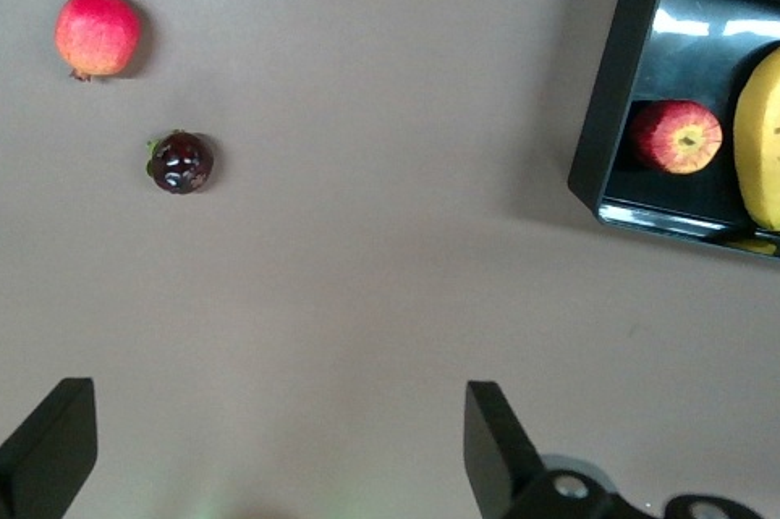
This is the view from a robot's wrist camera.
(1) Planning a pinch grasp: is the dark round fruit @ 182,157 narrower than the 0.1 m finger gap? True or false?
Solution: True
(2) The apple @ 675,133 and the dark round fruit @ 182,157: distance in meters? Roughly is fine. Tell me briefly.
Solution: Best guess: 0.45 m.
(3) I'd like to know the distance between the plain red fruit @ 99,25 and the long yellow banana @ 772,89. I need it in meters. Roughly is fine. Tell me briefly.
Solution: Roughly 0.62 m in a straight line.
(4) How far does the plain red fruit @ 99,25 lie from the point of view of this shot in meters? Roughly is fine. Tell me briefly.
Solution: 0.56 m, roughly.
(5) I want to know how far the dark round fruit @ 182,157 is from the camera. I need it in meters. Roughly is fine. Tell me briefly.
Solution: 0.60 m from the camera.
